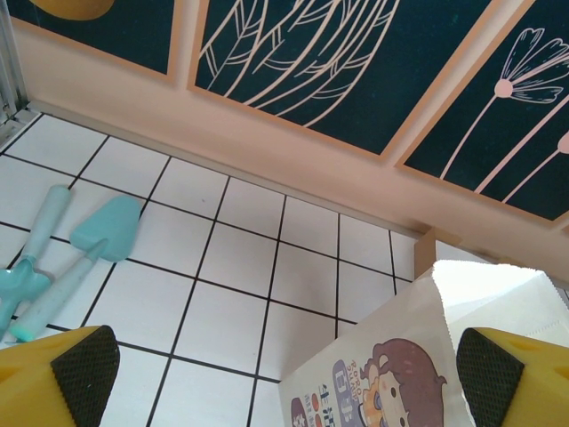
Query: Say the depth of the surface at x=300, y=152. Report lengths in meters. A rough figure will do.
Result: around 0.58 m
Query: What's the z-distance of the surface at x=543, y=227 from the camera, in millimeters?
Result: around 640 mm
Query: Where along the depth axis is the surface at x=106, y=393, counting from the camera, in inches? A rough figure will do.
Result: around 4 in
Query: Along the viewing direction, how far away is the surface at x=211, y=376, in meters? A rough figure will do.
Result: around 0.39 m
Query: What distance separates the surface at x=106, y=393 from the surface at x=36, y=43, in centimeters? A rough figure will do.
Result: around 59 cm
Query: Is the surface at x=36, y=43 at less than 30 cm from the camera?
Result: no
